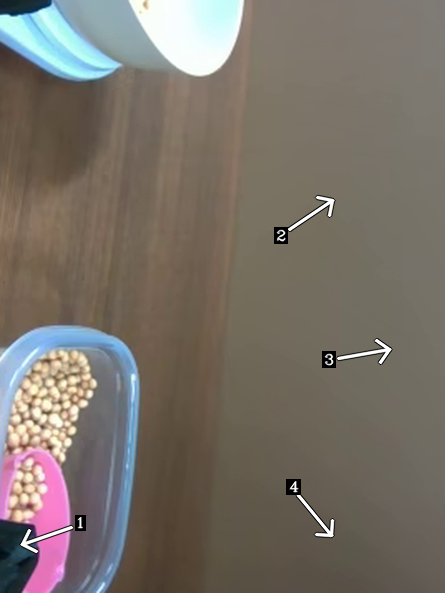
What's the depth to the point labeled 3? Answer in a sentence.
In this image, the depth of the point labeled 3 is roughly 22.1 inches.
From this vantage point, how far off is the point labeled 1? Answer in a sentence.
In this image, the depth of the point labeled 1 is roughly 3.6 inches.
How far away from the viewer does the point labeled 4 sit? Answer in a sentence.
The point labeled 4 is at a depth of 22.6 inches.
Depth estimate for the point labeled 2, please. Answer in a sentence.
The depth of the point labeled 2 is 23.5 inches.
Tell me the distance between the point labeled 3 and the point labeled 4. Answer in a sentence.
Measured in 3D, the distance from the point labeled 3 to the point labeled 4 is 8.0 inches.
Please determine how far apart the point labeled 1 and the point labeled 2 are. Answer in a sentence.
The direct distance between the point labeled 1 and the point labeled 2 works out to 21.6 inches.
